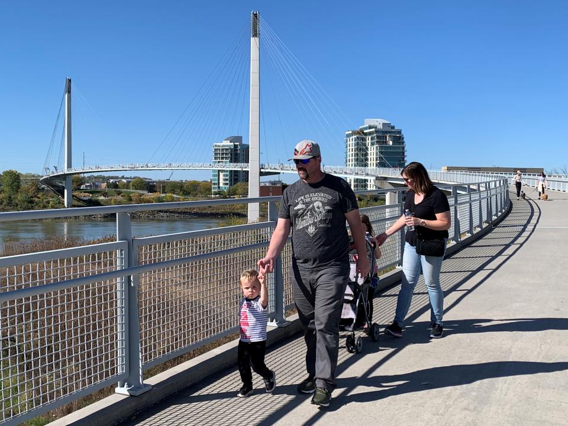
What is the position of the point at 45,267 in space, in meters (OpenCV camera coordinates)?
(-1.29, 0.29, 3.12)

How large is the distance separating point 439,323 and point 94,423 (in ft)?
10.2

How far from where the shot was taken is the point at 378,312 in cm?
609

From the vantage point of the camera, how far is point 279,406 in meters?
3.60

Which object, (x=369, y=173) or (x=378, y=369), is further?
(x=369, y=173)

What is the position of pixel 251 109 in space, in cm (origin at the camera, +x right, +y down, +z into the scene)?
(-252, -798, 4434)

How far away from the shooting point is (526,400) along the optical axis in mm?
3637

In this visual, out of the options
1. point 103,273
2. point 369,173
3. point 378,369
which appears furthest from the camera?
point 369,173

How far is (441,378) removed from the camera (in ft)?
13.4

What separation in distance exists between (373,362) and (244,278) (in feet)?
4.49

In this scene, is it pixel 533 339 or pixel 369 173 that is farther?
pixel 369 173

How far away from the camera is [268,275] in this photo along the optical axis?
5.21 metres

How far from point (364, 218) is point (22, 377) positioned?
3711 millimetres

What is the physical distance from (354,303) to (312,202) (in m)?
1.28

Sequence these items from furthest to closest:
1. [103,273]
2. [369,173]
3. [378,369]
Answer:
1. [369,173]
2. [378,369]
3. [103,273]

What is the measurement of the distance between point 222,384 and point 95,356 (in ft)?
3.21

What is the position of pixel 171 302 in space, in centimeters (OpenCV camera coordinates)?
(-79, 63, 406)

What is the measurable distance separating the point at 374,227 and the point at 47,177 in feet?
234

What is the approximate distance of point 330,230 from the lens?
3.59 metres

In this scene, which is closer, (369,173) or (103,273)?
(103,273)

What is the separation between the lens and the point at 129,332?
363cm

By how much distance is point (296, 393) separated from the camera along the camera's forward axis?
382 centimetres

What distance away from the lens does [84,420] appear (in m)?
3.19
